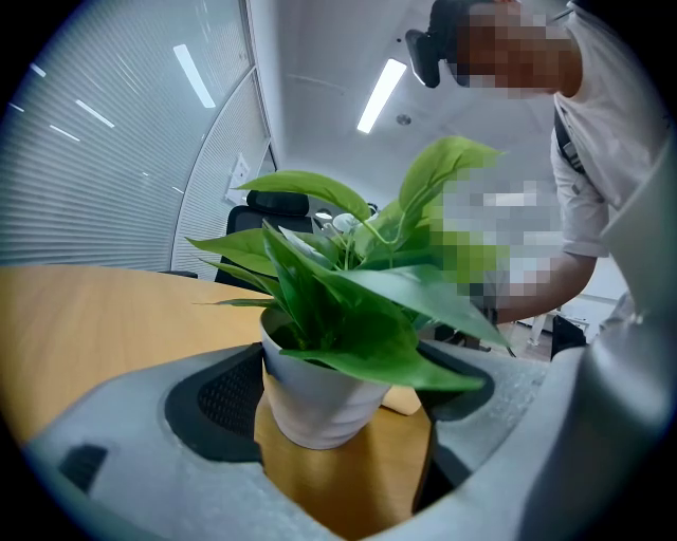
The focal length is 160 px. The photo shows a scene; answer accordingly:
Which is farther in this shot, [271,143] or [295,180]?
[271,143]

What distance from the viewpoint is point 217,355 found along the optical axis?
6.7cm

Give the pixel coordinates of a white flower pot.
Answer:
(318, 396)

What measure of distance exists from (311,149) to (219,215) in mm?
2624

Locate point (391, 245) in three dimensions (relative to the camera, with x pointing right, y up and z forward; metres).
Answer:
(0.036, 0.015, 0.104)

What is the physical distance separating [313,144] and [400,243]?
3.801 meters

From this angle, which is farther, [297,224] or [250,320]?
[297,224]

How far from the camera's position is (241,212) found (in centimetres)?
81.1

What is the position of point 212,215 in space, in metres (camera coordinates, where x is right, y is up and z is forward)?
(-1.120, 0.466, 1.156)

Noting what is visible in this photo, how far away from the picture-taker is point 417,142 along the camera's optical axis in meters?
2.395

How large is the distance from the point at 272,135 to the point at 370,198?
230.5 cm

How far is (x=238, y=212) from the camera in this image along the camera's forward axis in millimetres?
807

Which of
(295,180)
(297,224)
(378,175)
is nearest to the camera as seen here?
(295,180)

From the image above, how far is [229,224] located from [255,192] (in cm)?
23.7

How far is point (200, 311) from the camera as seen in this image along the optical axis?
0.248 m

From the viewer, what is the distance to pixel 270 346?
8.6 centimetres

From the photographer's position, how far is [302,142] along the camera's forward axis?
2802 millimetres

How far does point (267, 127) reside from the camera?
1.601m
